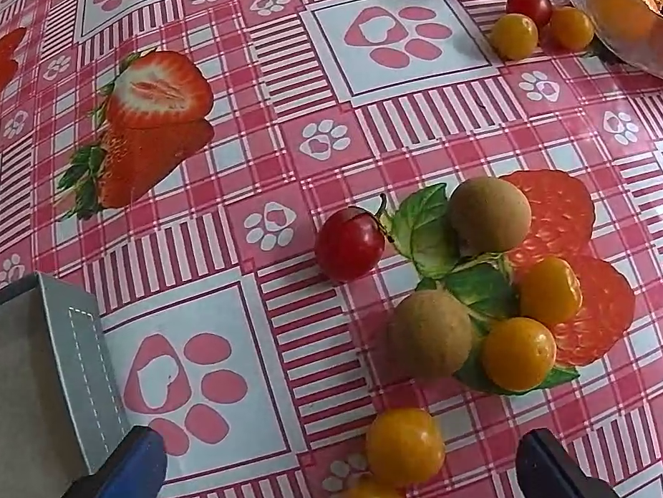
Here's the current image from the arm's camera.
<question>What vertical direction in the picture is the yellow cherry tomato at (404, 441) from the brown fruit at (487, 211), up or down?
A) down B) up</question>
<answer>A</answer>
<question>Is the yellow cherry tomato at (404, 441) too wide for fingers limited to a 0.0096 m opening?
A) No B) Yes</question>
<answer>B</answer>
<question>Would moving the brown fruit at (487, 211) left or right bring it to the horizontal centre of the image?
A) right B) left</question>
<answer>B</answer>
